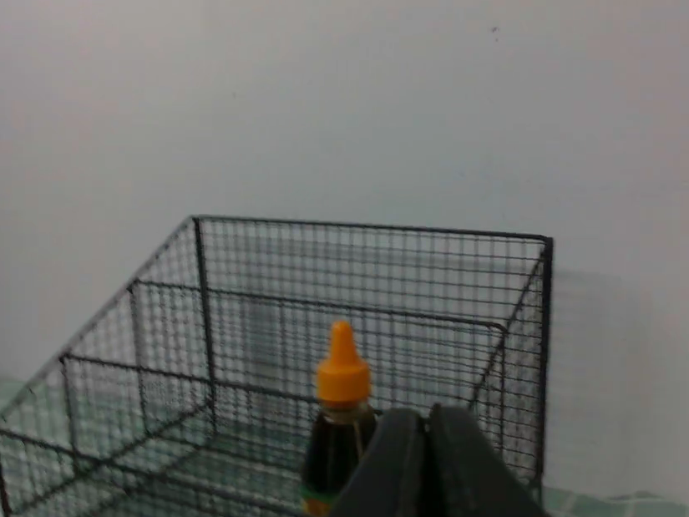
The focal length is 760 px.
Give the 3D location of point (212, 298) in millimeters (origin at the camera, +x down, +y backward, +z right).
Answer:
(42, -810, -138)

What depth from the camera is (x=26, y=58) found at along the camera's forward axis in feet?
2.862

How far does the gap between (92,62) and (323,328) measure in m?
0.374

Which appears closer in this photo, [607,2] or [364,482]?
[364,482]

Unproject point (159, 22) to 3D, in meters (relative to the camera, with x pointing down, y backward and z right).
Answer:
(-0.230, -0.761, -0.179)

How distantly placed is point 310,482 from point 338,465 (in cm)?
2.3

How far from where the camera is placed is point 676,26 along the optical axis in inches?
20.59

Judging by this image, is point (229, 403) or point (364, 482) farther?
point (229, 403)

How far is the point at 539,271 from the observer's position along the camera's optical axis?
598 millimetres

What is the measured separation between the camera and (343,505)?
0.086 m

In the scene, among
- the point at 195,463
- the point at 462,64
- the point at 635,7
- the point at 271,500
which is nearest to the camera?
the point at 635,7

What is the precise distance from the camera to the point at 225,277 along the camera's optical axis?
0.795 meters

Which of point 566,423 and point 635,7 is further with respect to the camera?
point 566,423

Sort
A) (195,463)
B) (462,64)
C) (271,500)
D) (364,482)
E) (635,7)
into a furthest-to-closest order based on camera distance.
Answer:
(195,463) → (271,500) → (462,64) → (635,7) → (364,482)

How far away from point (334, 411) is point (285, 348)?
342 millimetres

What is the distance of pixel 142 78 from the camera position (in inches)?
31.16

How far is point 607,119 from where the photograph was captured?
1.845ft

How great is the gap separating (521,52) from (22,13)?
56.7cm

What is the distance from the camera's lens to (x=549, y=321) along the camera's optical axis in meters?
0.581

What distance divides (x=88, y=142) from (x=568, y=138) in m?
0.528

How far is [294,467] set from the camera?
2.445 feet

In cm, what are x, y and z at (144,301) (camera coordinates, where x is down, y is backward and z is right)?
(4.8, -85.0, -21.8)

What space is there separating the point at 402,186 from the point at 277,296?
0.184 metres
